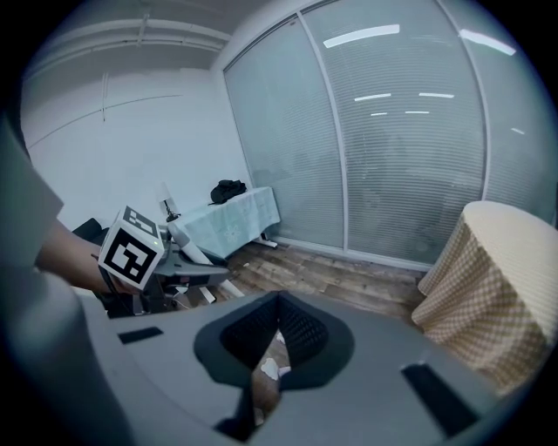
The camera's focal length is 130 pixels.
**Question:** Depth of the spot at pixel (x=255, y=225) from the viewer, in millimeters? Leave out the unit.
**Answer:** 1315

**Question:** Depth of the spot at pixel (x=274, y=261) from the viewer, in millimeters? Leave out the unit.
**Answer:** 1439

**Question:** Depth of the spot at pixel (x=212, y=269) from the viewer, in millimeters? Leave out the unit.
**Answer:** 196

